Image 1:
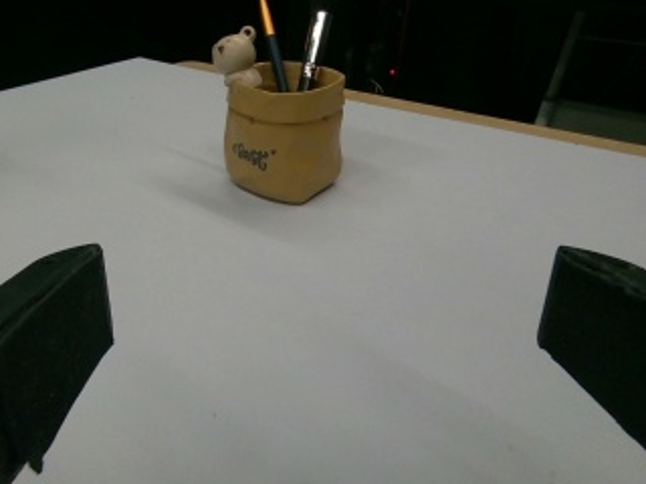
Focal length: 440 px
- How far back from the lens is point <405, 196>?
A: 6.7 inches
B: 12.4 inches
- B
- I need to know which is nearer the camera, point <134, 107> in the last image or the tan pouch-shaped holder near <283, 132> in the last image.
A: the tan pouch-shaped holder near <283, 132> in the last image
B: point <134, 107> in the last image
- A
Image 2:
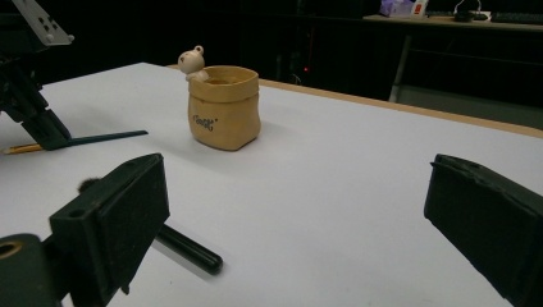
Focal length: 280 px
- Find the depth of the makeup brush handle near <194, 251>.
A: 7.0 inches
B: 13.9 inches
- A
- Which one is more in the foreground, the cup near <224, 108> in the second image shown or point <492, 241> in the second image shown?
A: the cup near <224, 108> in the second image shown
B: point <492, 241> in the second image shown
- B
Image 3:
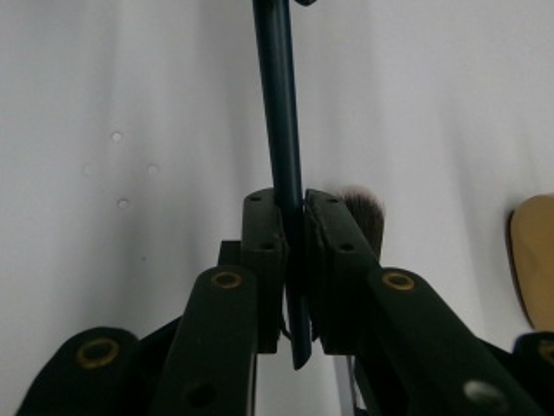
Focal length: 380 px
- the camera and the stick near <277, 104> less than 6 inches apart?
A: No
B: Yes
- B
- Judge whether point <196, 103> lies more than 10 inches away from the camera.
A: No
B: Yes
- A
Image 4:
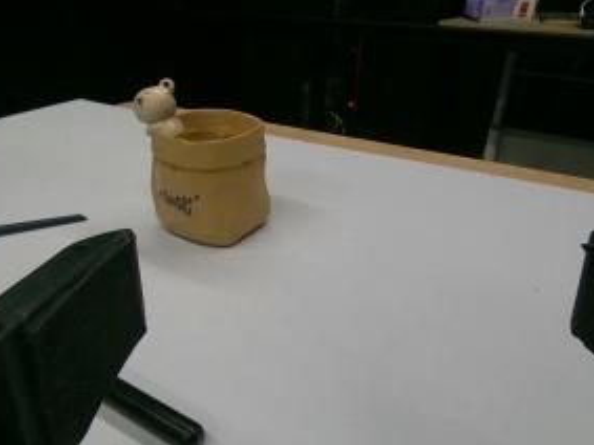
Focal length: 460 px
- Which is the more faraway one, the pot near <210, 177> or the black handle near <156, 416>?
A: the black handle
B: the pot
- B
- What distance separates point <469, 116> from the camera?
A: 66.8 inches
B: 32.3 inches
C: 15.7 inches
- A
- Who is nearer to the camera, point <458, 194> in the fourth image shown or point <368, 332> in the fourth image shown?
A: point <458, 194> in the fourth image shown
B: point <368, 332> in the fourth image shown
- B
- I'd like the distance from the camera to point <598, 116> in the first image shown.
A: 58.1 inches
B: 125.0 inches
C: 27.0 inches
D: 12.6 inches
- A
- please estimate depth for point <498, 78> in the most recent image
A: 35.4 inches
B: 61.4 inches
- B
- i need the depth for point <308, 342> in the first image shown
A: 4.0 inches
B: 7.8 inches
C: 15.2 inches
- B
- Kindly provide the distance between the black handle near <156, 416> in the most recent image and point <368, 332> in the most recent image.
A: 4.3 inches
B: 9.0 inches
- A
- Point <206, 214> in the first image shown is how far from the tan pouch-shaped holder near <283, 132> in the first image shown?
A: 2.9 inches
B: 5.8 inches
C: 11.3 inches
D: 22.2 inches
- A
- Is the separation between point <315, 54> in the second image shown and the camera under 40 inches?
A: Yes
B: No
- B
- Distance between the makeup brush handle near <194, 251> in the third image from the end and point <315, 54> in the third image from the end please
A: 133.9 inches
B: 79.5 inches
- B
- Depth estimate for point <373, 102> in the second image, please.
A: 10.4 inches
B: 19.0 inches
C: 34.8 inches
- B
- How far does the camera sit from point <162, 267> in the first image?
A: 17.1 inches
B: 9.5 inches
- B
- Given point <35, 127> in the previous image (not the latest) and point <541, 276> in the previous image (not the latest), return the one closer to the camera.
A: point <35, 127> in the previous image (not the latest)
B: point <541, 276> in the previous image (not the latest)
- A
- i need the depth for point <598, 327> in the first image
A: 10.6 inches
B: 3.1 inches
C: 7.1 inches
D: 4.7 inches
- B
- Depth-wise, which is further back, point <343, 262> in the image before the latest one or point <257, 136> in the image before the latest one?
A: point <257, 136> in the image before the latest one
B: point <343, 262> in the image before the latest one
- A
